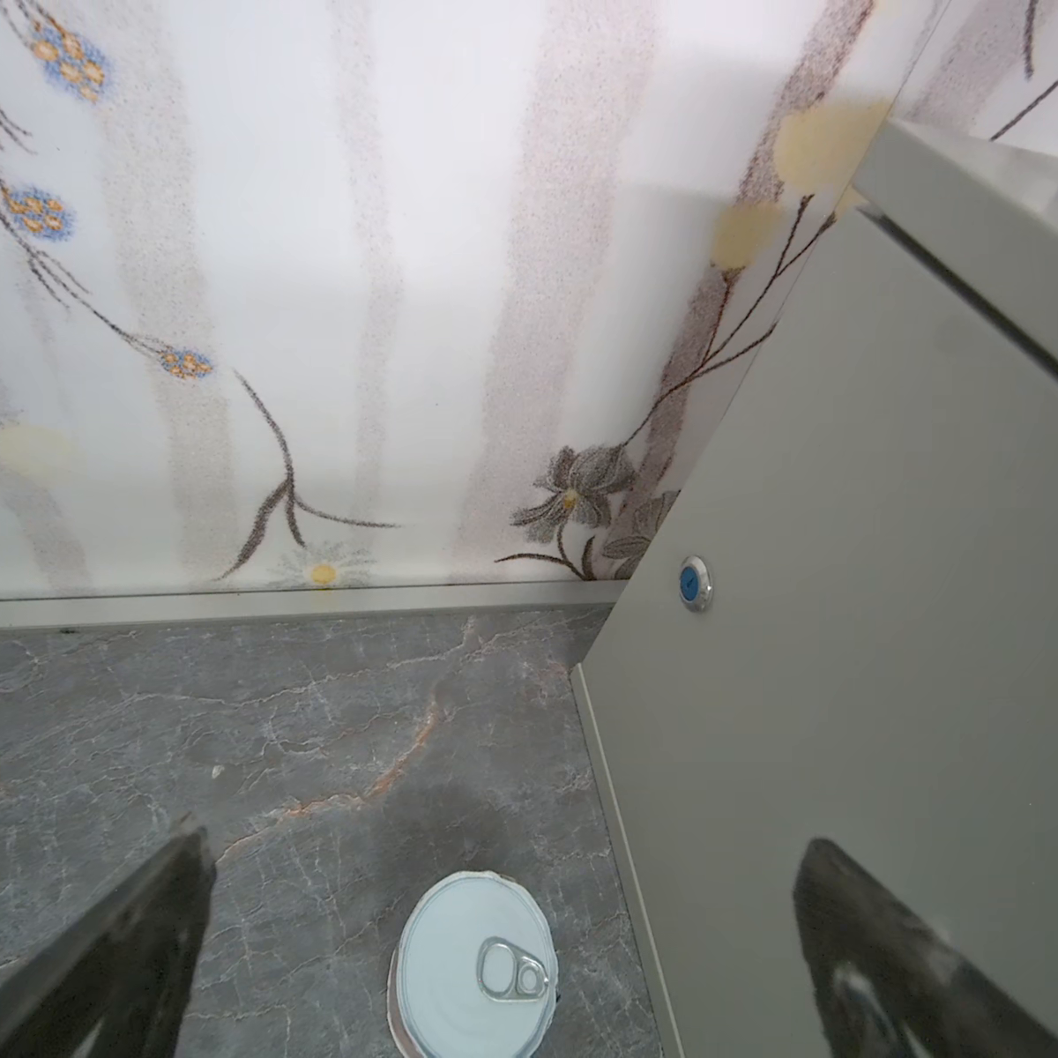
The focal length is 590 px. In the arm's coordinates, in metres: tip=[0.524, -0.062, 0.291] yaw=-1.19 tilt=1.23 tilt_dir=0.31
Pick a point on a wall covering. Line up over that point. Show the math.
Wall covering: at (124, 295)
Going straight down, the gripper lands at: (379, 1035)
Error right in the picture ≈ -0.170 m
Error up in the picture ≈ 0.248 m
Picture right, in the arm's axes = (cos(yaw), sin(yaw)) = (cos(-1.19), sin(-1.19)) = (0.372, -0.928)
Picture up, in the arm's axes = (-sin(yaw), cos(yaw)) = (0.928, 0.372)
Move = error right × picture right + error up × picture up = -0.170 × (0.372, -0.928) + 0.248 × (0.928, 0.372) = (0.167, 0.250) m
Goal = tip + move = (0.524, -0.062) + (0.167, 0.250) = (0.691, 0.188) m
Distance to move = √(0.167² + 0.250²) = 0.301 m
Already lined up (within 0.02 m)? 0.301 ≥ 0.02, so no
